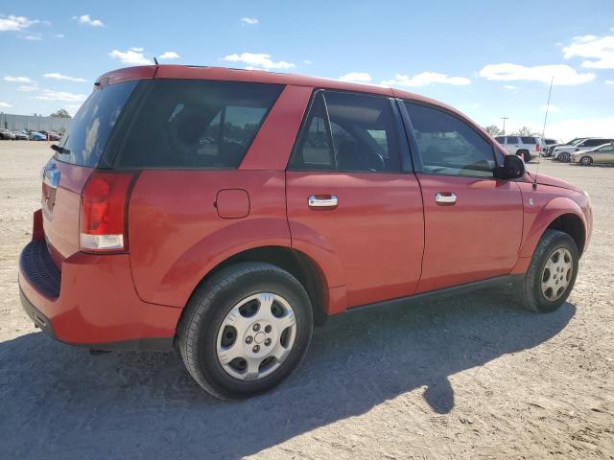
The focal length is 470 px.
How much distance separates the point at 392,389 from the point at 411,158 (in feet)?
5.07

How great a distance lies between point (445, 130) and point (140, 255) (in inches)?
98.2

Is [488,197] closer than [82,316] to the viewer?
No

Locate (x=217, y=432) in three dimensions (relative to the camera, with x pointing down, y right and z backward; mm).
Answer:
(1042, -461, -2426)

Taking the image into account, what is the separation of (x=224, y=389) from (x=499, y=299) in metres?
3.08

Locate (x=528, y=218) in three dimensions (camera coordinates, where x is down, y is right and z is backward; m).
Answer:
(-0.09, 1.83, -3.91)

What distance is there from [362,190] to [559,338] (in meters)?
2.11

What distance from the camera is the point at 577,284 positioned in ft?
16.6

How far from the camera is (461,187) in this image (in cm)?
348

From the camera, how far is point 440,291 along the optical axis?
140 inches

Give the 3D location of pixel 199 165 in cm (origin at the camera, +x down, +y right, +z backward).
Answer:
(-34, -57, -248)

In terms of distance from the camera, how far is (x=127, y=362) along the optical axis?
3.11m

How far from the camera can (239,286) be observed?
2.54m

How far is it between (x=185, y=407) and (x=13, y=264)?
134 inches

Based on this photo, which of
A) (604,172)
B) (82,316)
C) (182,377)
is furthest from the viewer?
(604,172)

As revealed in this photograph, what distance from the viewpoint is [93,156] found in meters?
2.43

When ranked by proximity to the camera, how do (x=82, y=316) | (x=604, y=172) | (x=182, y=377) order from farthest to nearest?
1. (x=604, y=172)
2. (x=182, y=377)
3. (x=82, y=316)

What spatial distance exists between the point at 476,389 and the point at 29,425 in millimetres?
2512

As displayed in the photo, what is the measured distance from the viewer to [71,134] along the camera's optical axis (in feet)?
9.74

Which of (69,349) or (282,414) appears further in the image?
(69,349)

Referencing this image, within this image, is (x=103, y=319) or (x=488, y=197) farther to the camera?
(x=488, y=197)

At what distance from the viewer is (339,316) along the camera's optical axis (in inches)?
119

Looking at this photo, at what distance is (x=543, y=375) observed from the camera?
3104mm
